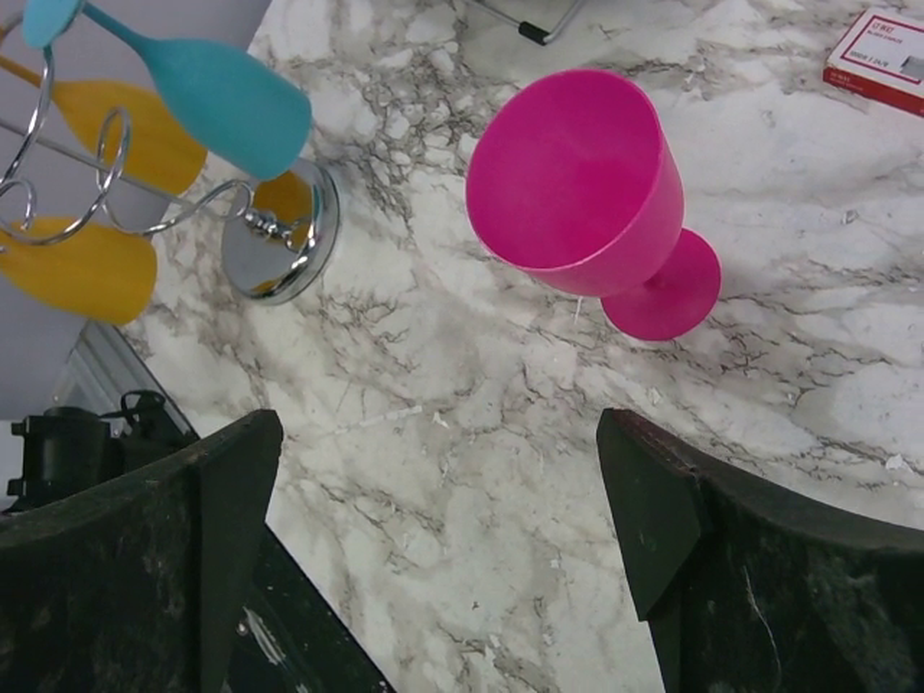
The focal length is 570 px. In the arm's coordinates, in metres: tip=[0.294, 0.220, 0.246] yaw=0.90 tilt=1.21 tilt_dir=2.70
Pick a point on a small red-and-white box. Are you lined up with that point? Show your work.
Small red-and-white box: pixel (877, 61)
Going straight down, the gripper lands at: (649, 463)
Offset right in the image ≈ 0.147 m
Offset up in the image ≈ 0.206 m
Image right, in the arm's axes = (cos(yaw), sin(yaw)) = (cos(0.90), sin(0.90)) = (0.622, 0.783)
Image up, in the arm's axes = (-sin(yaw), cos(yaw)) = (-0.783, 0.622)
Move = offset right * image right + offset up * image up = 0.147 * (0.622, 0.783) + 0.206 * (-0.783, 0.622) = (-0.070, 0.243) m
Target = tip + move = (0.294, 0.220) + (-0.070, 0.243) = (0.224, 0.463) m
Distance to move = sqrt((-0.070)^2 + 0.243^2) = 0.253 m
Lined up (within 0.02 m)? 0.253 >= 0.02, so no
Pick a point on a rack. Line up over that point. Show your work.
Rack: pixel (275, 256)
Going straight down, the gripper lands at: (649, 463)
Offset right in the image ≈ -0.316 m
Offset up in the image ≈ 0.201 m
Image right, in the arm's axes = (cos(yaw), sin(yaw)) = (cos(0.90), sin(0.90)) = (0.622, 0.783)
Image up, in the arm's axes = (-sin(yaw), cos(yaw)) = (-0.783, 0.622)
Move = offset right * image right + offset up * image up = -0.316 * (0.622, 0.783) + 0.201 * (-0.783, 0.622) = (-0.354, -0.122) m
Target = tip + move = (0.294, 0.220) + (-0.354, -0.122) = (-0.060, 0.098) m
Distance to move = sqrt((-0.354)^2 + (-0.122)^2) = 0.374 m
Already lined up (within 0.02 m)? 0.374 >= 0.02, so no
